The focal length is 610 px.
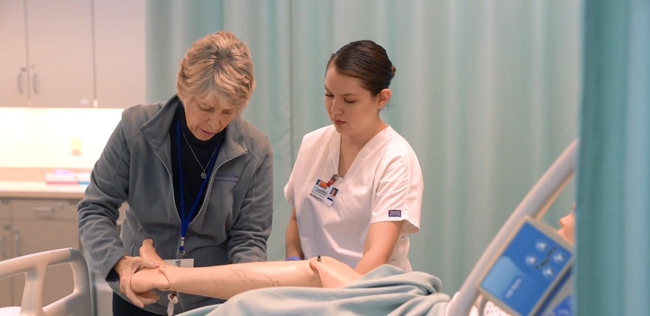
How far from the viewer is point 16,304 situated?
355 centimetres

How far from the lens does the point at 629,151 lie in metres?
0.68

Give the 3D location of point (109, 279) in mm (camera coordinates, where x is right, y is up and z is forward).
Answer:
(-581, -327, 1649)

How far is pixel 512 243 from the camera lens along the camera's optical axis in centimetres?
98

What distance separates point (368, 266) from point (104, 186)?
2.55ft

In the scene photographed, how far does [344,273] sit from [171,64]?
2.17 metres

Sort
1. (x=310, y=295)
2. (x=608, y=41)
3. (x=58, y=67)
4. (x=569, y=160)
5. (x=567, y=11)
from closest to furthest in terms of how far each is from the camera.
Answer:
(x=608, y=41)
(x=569, y=160)
(x=310, y=295)
(x=567, y=11)
(x=58, y=67)

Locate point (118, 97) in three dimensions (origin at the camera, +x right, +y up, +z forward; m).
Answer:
(-1.32, 0.39, 3.90)

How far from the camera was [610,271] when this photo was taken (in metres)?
0.70

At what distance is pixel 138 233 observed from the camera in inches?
71.6

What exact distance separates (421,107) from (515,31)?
1.96ft

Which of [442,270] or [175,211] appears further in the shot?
[442,270]

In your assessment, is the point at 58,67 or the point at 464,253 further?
the point at 58,67

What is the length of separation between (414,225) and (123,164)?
34.1 inches

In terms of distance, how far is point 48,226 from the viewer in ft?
11.6

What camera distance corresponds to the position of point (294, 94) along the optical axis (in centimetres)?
330

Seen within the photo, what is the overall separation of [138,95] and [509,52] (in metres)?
2.28

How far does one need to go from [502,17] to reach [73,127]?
294 cm

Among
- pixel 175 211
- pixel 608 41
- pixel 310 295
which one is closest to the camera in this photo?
pixel 608 41

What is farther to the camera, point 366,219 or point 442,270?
point 442,270

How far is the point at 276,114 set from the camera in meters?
3.29

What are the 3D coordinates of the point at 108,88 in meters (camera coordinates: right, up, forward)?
(-1.38, 0.44, 3.89)

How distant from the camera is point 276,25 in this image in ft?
10.7
